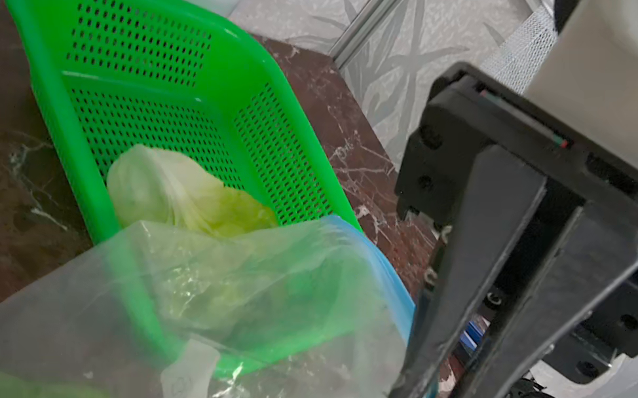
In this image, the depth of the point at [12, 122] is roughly 0.46 m.
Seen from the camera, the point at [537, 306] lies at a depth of 0.10 m.
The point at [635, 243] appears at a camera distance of 0.10 m.
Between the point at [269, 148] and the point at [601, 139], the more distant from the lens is the point at [269, 148].
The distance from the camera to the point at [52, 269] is 0.40 m.
